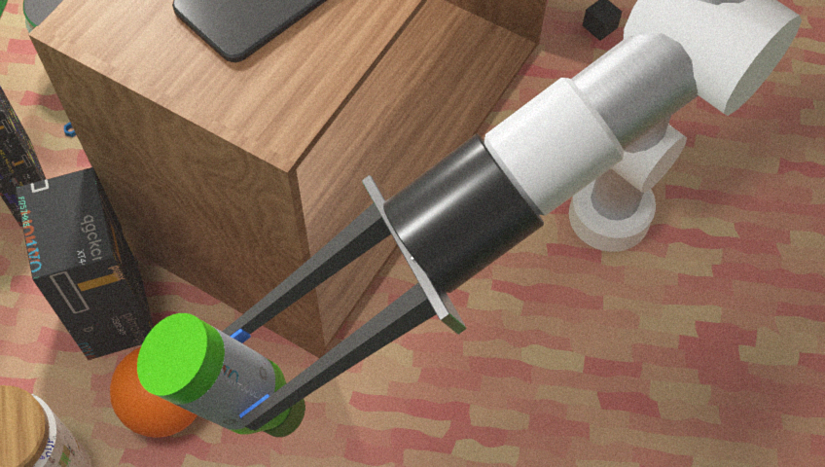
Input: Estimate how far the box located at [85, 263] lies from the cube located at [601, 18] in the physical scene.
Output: Measured in 3D, the distance from the cube located at [601, 18] to the box located at [85, 263] is 58.9 cm.
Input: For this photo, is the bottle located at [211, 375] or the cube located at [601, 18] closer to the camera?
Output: Weighing the bottle located at [211, 375] against the cube located at [601, 18] for camera distance, the nearer is the bottle.
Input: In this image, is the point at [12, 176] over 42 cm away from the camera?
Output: Yes
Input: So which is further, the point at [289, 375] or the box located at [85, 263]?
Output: Checking the point at [289, 375] against the box located at [85, 263], the farther from the camera turns out to be the point at [289, 375].
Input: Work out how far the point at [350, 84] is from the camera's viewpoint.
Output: The point at [350, 84] is at a depth of 70.6 cm.
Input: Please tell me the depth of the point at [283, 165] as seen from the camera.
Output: From the viewpoint of this photo, the point at [283, 165] is 67.4 cm away.
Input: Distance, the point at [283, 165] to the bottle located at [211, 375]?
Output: The estimated distance from the bottle located at [211, 375] to the point at [283, 165] is 18.1 cm.
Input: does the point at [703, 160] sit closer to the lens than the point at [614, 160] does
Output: No
